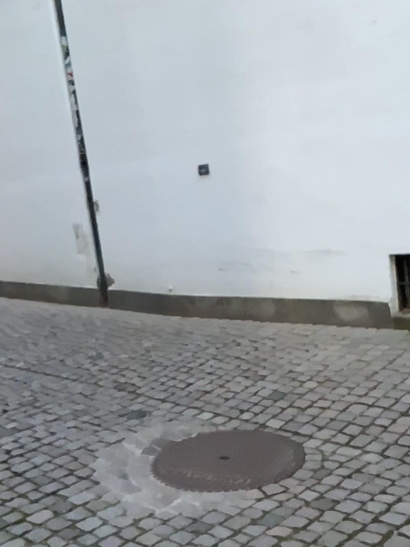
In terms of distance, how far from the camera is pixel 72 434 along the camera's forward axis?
4014mm

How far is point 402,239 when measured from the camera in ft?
16.4

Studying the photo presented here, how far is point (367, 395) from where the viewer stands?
4102 mm

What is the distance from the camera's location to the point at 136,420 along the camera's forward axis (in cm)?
415

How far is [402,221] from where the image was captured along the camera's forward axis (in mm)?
4960

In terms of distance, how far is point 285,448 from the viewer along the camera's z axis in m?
3.61

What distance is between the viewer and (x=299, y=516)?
2.90 metres

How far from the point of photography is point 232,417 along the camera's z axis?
13.4ft

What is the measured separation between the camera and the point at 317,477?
128 inches
